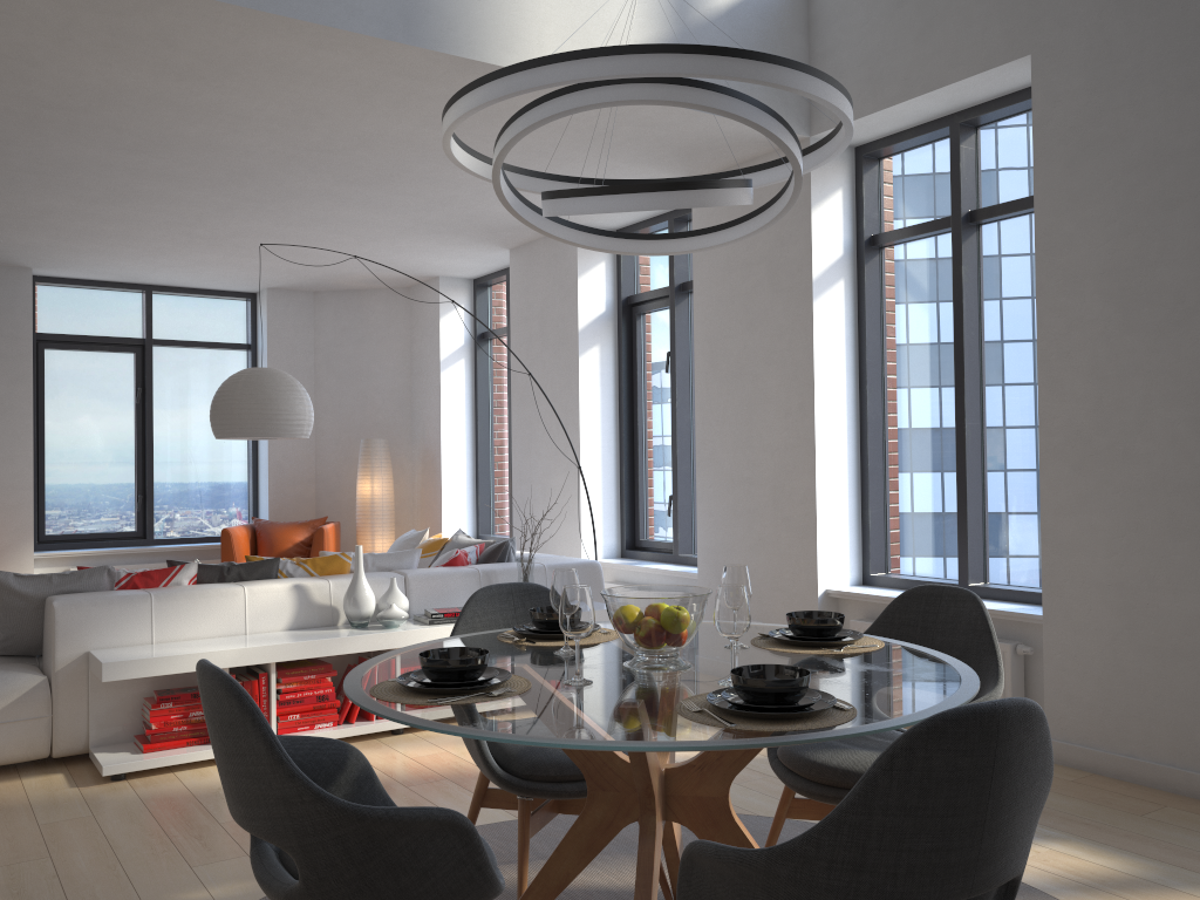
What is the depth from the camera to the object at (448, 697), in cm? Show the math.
Edges: (371, 694), (529, 688)
True span parallel to the image plane ≈ 35.8 cm
Span in the image = sqrt((529 - 371)^2 + (694 - 688)^2) = 158 px
Focal length ≈ 1040 px
Depth = focal length * true span / span in the image = 1040 * 35.8 / 158 = 235.6 cm
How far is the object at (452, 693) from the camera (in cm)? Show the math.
Edges: (395, 693), (526, 687)
True span parallel to the image plane ≈ 29.5 cm
Span in the image = sqrt((526 - 395)^2 + (693 - 687)^2) = 131 px
Depth = focal length * true span / span in the image = 1040 * 29.5 / 131 = 234.2 cm
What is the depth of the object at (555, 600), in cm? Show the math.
Edges: (578, 573), (558, 622)
True span parallel to the image plane ≈ 14.0 cm
Span in the image = sqrt((578 - 558)^2 + (622 - 573)^2) = 53 px
Depth = focal length * true span / span in the image = 1040 * 14.0 / 53 = 274.7 cm
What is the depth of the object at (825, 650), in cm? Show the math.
Edges: (751, 644), (883, 645)
True span parallel to the image plane ≈ 36.3 cm
Span in the image = sqrt((883 - 751)^2 + (645 - 644)^2) = 132 px
Depth = focal length * true span / span in the image = 1040 * 36.3 / 132 = 286.0 cm
